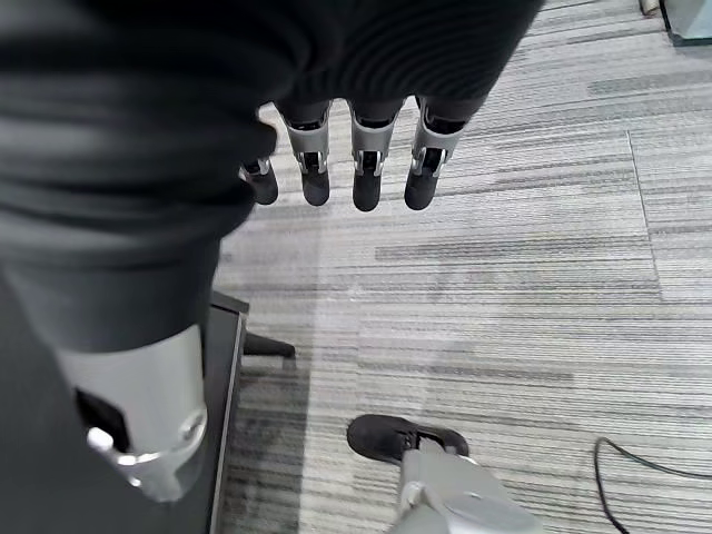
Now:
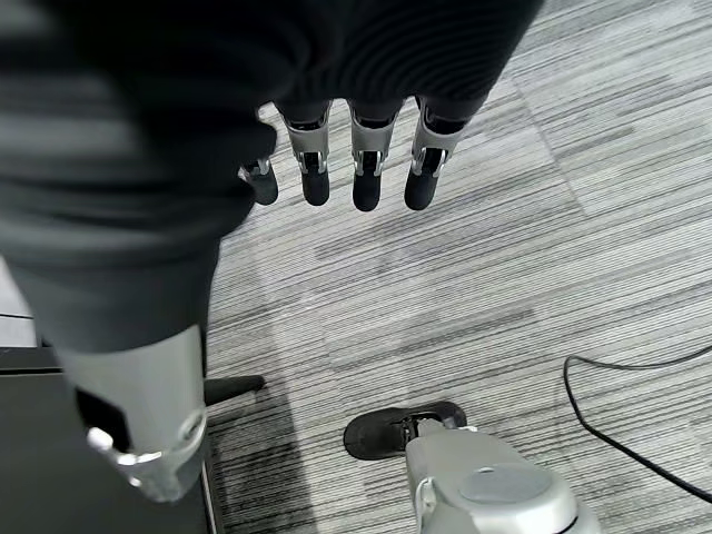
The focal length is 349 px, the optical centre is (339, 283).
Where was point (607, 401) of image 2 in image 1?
[619, 490]
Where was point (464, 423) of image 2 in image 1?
[465, 455]
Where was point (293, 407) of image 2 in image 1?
[312, 384]
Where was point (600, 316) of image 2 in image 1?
[641, 405]
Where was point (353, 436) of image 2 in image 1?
[357, 430]
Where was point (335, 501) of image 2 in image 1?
[323, 481]
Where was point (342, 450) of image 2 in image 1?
[343, 438]
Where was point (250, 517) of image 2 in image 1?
[247, 465]
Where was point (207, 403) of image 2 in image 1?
[244, 353]
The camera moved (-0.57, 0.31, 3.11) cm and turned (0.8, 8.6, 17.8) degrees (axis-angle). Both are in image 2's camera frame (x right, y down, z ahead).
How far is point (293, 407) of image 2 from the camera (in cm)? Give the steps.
Same point in image 1: (312, 384)
Lens distortion: small
Without the rotation = (312, 384) rotated by (-0.8, -8.6, -17.8) degrees = (293, 403)
Parallax in y = 403 − 407 = -4 px, too small to triangulate
Estimated depth ≈ 61.1 cm
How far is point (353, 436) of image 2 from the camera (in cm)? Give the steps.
Same point in image 1: (357, 430)
Lens distortion: small
Without the rotation = (357, 430) rotated by (-0.8, -8.6, -17.8) degrees = (350, 430)
Parallax in y = 430 − 436 = -6 px, too small to triangulate
Estimated depth ≈ 56.0 cm
